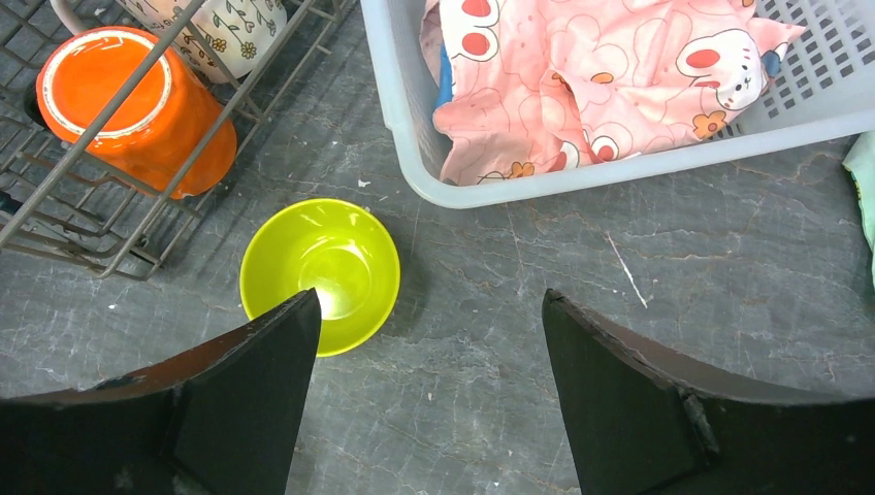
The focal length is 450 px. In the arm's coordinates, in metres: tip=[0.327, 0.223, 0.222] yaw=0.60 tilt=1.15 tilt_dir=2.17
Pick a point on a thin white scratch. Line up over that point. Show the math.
Thin white scratch: pixel (633, 286)
Spot straight below the gripper: (433, 339)
Error right in the image: about 0.162 m
Error up in the image: about 0.043 m
Image right, in the arm's axes = (cos(yaw), sin(yaw)) = (cos(0.60), sin(0.60)) = (0.825, 0.565)
Image up, in the arm's axes = (-sin(yaw), cos(yaw)) = (-0.565, 0.825)
Move = error right * image right + error up * image up = 0.162 * (0.825, 0.565) + 0.043 * (-0.565, 0.825) = (0.109, 0.127) m
Goal = tip + move = (0.327, 0.223) + (0.109, 0.127) = (0.436, 0.350) m
Distance to move = sqrt(0.109^2 + 0.127^2) = 0.167 m
Lined up before moving (within 0.02 m)? 0.167 >= 0.02, so no
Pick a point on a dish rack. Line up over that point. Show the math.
Dish rack: pixel (86, 217)
Spot straight below the gripper: (433, 339)
Error right in the image: about -0.265 m
Error up in the image: about 0.087 m
Image right, in the arm's axes = (cos(yaw), sin(yaw)) = (cos(0.60), sin(0.60)) = (0.825, 0.565)
Image up, in the arm's axes = (-sin(yaw), cos(yaw)) = (-0.565, 0.825)
Move = error right * image right + error up * image up = -0.265 * (0.825, 0.565) + 0.087 * (-0.565, 0.825) = (-0.268, -0.078) m
Goal = tip + move = (0.327, 0.223) + (-0.268, -0.078) = (0.059, 0.145) m
Distance to move = sqrt((-0.268)^2 + (-0.078)^2) = 0.279 m
Lined up before moving (within 0.02 m)? 0.279 >= 0.02, so no
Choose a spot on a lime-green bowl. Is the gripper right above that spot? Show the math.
Lime-green bowl: pixel (323, 246)
Spot straight below the gripper: (433, 339)
Error right in the image: about -0.088 m
Error up in the image: about 0.071 m
Image right, in the arm's axes = (cos(yaw), sin(yaw)) = (cos(0.60), sin(0.60)) = (0.825, 0.565)
Image up, in the arm's axes = (-sin(yaw), cos(yaw)) = (-0.565, 0.825)
Move = error right * image right + error up * image up = -0.088 * (0.825, 0.565) + 0.071 * (-0.565, 0.825) = (-0.113, 0.009) m
Goal = tip + move = (0.327, 0.223) + (-0.113, 0.009) = (0.214, 0.232) m
Distance to move = sqrt((-0.113)^2 + 0.009^2) = 0.113 m
Lined up (within 0.02 m)? 0.113 >= 0.02, so no
